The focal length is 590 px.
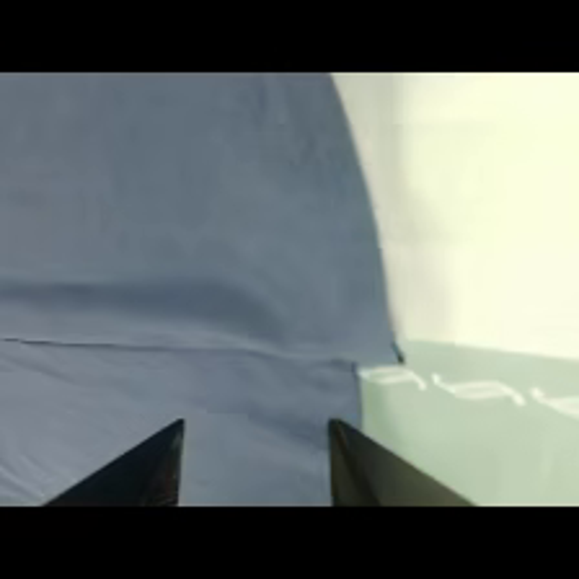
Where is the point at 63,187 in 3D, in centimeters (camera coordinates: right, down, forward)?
(-8.9, -6.3, 28.0)

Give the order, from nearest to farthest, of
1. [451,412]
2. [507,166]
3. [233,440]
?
[507,166] → [451,412] → [233,440]

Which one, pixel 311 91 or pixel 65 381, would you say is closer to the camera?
pixel 311 91

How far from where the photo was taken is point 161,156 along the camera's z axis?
24.3cm

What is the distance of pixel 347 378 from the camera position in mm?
268

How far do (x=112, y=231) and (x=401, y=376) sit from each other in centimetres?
14.9

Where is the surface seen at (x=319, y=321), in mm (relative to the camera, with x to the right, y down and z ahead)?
(29, 0, 256)

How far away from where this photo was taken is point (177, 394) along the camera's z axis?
0.336m

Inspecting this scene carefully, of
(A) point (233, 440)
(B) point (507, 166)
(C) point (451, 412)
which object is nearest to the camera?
(B) point (507, 166)

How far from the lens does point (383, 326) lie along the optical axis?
0.793ft

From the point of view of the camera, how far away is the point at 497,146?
18.3 centimetres

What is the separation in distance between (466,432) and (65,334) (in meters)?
0.228

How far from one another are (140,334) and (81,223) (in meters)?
0.067

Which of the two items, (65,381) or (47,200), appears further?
(65,381)

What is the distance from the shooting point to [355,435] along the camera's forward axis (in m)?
0.180

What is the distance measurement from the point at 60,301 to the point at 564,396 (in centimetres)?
25.4

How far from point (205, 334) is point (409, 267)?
0.373 ft

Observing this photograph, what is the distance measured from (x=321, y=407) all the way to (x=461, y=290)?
97 mm

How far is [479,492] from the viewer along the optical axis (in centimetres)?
27.1

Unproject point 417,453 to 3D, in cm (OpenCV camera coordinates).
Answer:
(7.7, 6.1, 27.6)

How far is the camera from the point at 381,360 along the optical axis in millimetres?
253

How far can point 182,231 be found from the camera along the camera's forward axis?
10.30 inches

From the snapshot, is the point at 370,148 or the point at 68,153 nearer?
the point at 370,148
